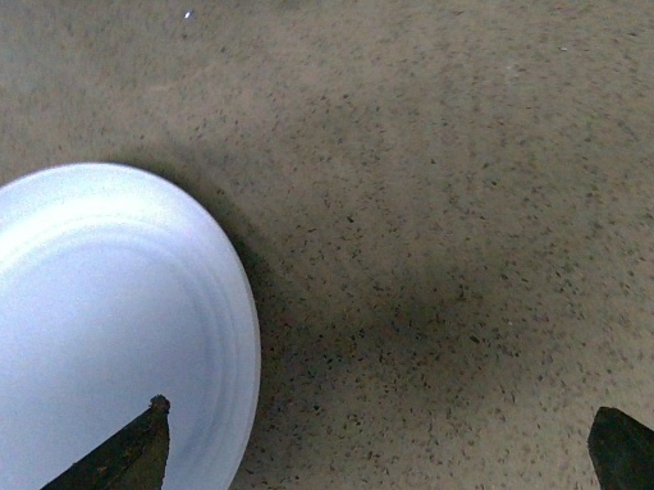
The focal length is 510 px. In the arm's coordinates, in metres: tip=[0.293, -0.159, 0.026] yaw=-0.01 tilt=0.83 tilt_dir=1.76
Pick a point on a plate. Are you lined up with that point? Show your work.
Plate: at (88, 292)
Going straight down, the gripper lands at: (409, 441)
Error right in the image ≈ -0.171 m
Error up in the image ≈ 0.076 m
Image right, in the arm's axes = (cos(yaw), sin(yaw)) = (cos(-0.01), sin(-0.01)) = (1.000, -0.010)
Image up, in the arm's axes = (-sin(yaw), cos(yaw)) = (0.010, 1.000)
Move = error right * image right + error up * image up = -0.171 * (1.000, -0.010) + 0.076 * (0.010, 1.000) = (-0.170, 0.078) m
Target = tip + move = (0.293, -0.159) + (-0.170, 0.078) = (0.123, -0.081) m
Length of the move = sqrt((-0.170)^2 + 0.078^2) = 0.187 m
Lined up (within 0.02 m)? 0.187 >= 0.02, so no
